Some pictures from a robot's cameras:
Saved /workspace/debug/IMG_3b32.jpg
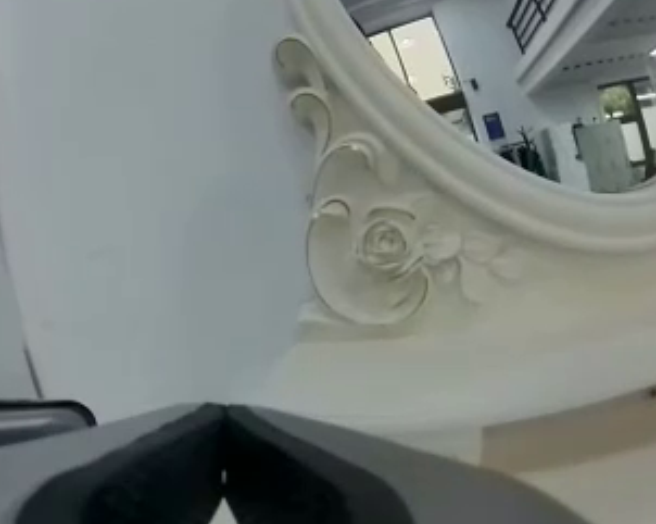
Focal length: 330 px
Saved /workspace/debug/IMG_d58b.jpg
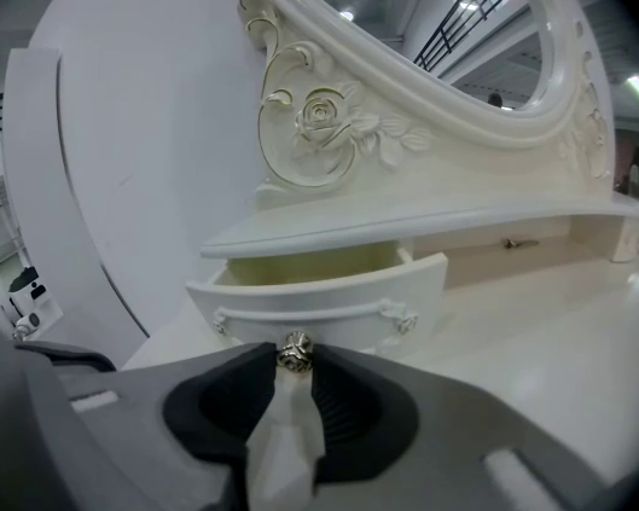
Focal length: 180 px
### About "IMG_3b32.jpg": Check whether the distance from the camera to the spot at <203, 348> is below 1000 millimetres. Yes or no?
yes

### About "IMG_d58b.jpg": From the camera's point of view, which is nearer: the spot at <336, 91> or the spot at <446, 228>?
the spot at <446, 228>

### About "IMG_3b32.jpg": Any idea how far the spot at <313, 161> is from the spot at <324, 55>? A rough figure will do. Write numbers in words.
one hundred fifteen millimetres

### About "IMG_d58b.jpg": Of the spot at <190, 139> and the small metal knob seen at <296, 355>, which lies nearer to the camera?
the small metal knob seen at <296, 355>

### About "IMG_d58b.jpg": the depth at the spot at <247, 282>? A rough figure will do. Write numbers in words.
one hundred fifty-seven millimetres

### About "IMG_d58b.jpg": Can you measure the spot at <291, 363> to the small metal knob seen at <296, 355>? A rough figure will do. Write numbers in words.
six millimetres

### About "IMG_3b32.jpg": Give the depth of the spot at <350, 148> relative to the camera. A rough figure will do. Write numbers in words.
three hundred seven millimetres

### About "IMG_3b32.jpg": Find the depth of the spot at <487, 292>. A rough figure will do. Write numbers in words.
three hundred ten millimetres

